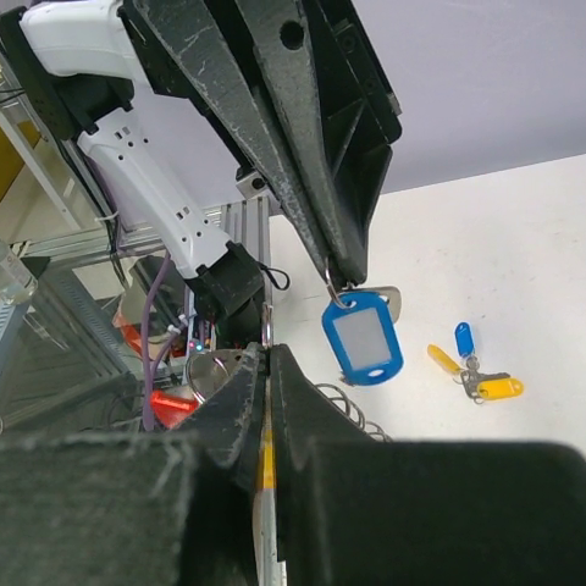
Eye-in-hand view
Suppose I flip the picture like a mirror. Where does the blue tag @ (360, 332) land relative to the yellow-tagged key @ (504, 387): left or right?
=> Right.
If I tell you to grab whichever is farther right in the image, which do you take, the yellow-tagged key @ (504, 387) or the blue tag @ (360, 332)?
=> The yellow-tagged key.
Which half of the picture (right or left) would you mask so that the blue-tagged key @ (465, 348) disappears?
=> Right.
